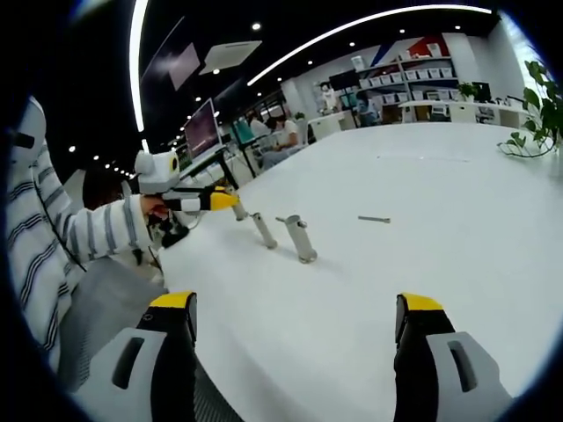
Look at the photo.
(1) I need to know which is nearer the camera, the surface at [173, 327] or the surface at [375, 355].
Solution: the surface at [173, 327]
(2) The surface at [325, 316] further away than the surface at [369, 121]? (Y/N)
Solution: N
(3) What's the depth to the surface at [435, 157] in millimetres? A rough figure will do.
Solution: 355 millimetres
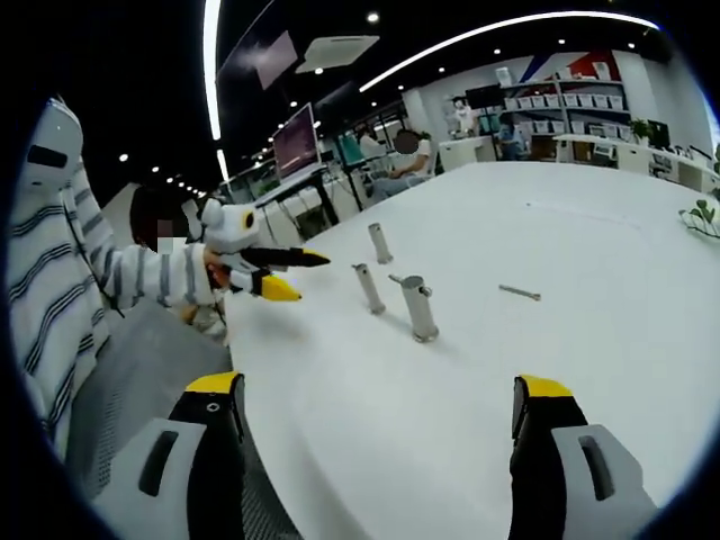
(4) I need to know which is nearer the camera, the surface at [402, 96] or the surface at [226, 143].
Solution: the surface at [226, 143]
(5) The surface at [431, 187] further away than the surface at [344, 98]? (Y/N)
Solution: N
(6) What's the depth to the surface at [186, 284] in millimetres? A rough figure will do.
Solution: 281 millimetres
